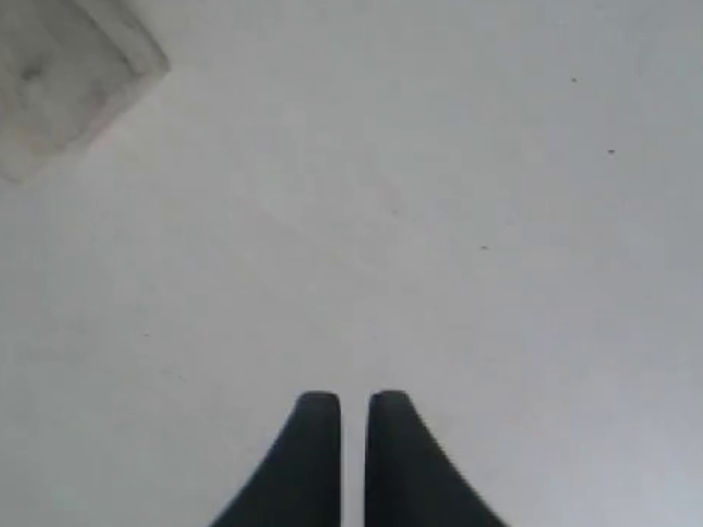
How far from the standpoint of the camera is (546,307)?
21.5cm

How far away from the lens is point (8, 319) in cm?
20.9

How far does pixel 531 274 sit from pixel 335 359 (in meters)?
0.061

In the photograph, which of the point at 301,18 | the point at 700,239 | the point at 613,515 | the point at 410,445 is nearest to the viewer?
the point at 410,445

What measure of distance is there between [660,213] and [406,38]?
0.086m

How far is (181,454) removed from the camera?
22.7 centimetres

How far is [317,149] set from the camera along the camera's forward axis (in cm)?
19.5

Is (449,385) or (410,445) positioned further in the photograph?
(449,385)

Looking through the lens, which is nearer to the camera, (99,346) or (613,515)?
(99,346)

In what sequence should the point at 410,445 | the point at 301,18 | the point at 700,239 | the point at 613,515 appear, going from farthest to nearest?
the point at 613,515 > the point at 700,239 > the point at 301,18 > the point at 410,445

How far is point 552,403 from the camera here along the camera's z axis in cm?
22.8

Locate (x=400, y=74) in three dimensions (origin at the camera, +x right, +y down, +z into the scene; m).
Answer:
(0.013, -0.049, 0.189)

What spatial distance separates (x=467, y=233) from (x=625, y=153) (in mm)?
47

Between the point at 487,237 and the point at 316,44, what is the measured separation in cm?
7.0

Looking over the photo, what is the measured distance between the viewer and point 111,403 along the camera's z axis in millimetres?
220

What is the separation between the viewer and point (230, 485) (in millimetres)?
232

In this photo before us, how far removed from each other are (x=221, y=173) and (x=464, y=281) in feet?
0.244

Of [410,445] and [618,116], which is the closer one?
[410,445]

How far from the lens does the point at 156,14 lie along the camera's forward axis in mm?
181

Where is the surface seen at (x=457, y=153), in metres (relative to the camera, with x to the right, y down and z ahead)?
(0.028, -0.029, 0.197)

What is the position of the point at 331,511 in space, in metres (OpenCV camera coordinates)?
(-0.003, 0.031, 0.094)

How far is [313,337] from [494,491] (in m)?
0.079

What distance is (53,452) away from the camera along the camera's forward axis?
22.5cm
